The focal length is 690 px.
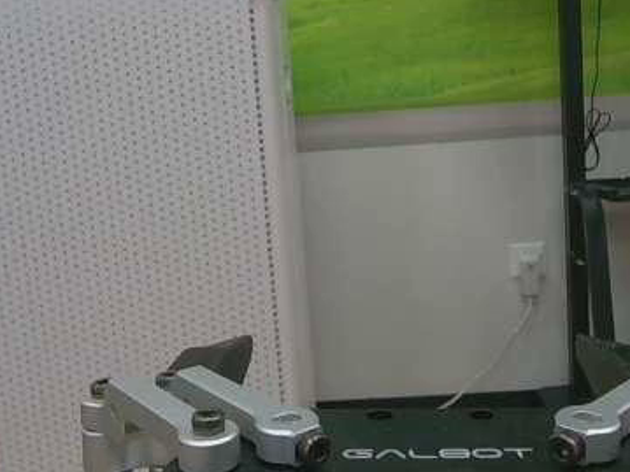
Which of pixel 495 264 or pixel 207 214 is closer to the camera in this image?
pixel 207 214

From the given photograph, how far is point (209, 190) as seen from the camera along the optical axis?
1.168 m

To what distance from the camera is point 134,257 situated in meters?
1.202

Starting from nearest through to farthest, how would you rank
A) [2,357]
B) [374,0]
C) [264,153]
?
[264,153] → [2,357] → [374,0]

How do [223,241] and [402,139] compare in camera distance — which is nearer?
[223,241]

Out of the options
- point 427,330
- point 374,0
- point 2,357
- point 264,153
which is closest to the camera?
point 264,153

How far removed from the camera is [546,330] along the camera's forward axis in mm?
1682

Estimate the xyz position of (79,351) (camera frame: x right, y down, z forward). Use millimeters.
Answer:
(-403, 198, 1247)

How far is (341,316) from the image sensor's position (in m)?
1.737

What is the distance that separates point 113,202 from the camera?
1.187m

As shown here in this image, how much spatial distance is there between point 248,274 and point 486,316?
0.747 m

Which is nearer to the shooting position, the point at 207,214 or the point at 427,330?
the point at 207,214

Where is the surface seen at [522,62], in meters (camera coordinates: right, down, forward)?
(0.484, -0.406, 1.560)

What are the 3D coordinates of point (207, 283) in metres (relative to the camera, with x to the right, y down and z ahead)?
(-0.179, 0.079, 1.199)

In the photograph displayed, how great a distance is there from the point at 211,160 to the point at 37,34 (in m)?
0.344

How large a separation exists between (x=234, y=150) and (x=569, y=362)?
948 millimetres

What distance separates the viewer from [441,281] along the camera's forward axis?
1.689 meters

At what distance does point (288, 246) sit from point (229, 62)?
333 millimetres

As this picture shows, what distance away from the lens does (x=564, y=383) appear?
170.1 centimetres

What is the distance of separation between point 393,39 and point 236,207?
0.664m

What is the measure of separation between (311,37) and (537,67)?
1.760 feet

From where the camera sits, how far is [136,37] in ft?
3.696

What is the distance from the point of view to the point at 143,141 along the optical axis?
1.161 metres
